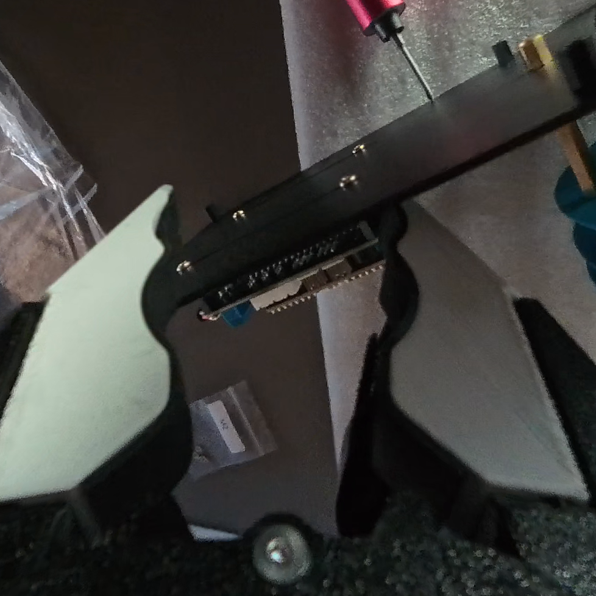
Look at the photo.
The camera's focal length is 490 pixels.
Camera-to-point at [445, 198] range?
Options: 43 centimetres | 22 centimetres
22 centimetres
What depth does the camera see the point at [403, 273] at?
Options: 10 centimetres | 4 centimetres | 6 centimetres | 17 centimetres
10 centimetres
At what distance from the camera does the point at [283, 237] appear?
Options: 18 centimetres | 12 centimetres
12 centimetres
